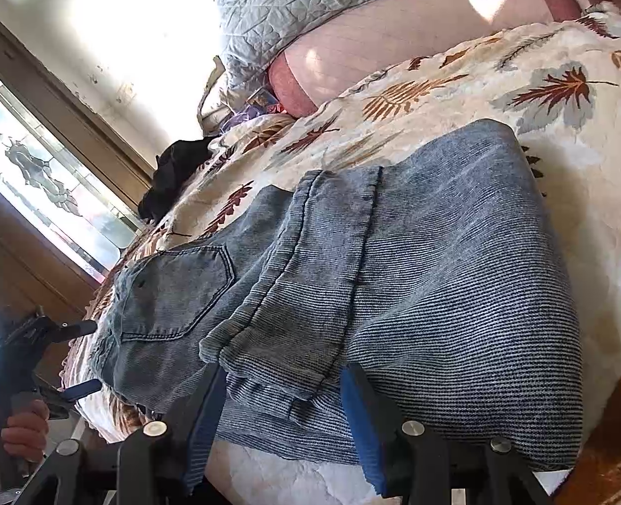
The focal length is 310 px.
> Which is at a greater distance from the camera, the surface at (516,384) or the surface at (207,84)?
The surface at (207,84) is farther.
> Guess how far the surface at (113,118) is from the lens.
The depth is 117.1 cm.
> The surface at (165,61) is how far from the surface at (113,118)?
approx 44.8 cm
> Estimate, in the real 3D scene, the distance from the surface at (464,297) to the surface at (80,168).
The distance is about 146.6 cm.
